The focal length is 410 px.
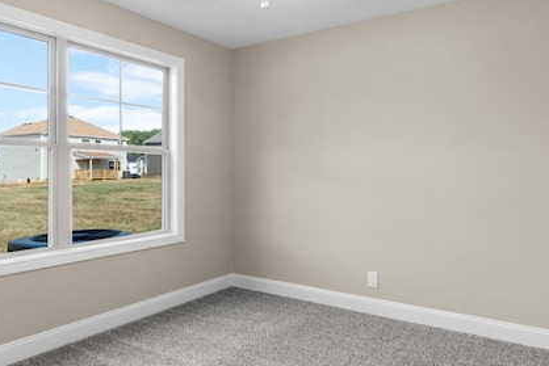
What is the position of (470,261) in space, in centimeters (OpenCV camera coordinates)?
(149, 60, 296)

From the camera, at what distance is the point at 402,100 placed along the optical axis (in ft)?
10.8

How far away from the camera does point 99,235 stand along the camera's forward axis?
3.52 metres

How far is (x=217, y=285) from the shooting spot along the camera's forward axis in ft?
13.8

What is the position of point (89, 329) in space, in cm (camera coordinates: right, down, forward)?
(-135, 109, 313)

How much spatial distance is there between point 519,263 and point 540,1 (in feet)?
5.98

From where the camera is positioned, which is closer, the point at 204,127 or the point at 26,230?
the point at 26,230

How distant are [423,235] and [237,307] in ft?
5.78

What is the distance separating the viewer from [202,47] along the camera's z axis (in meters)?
4.04

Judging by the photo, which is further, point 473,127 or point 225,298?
point 225,298

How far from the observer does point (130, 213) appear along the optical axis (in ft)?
12.7

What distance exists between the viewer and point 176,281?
382cm

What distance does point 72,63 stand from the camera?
3.26m

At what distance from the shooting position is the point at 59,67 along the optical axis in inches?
121

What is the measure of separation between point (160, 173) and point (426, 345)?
2689mm

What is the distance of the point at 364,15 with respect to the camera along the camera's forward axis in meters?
3.35

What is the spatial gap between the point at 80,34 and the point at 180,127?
1079mm

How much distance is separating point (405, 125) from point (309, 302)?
6.03 feet

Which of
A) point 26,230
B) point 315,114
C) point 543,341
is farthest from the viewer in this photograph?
point 315,114

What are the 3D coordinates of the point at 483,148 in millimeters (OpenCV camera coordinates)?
(1561, -253, 2896)

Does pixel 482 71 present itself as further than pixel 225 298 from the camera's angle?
No

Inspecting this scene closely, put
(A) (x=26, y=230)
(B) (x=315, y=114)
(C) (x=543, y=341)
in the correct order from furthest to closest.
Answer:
(B) (x=315, y=114)
(A) (x=26, y=230)
(C) (x=543, y=341)

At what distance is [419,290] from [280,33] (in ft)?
8.61
